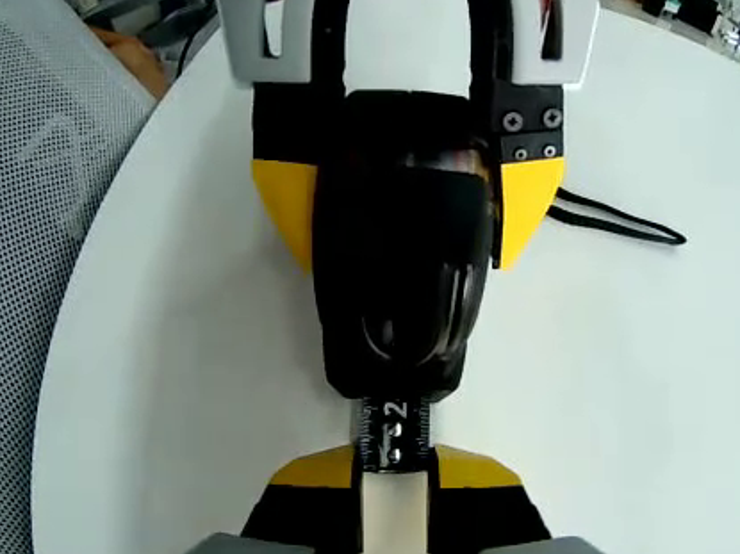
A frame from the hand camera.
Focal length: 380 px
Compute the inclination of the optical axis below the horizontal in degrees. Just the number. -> 60
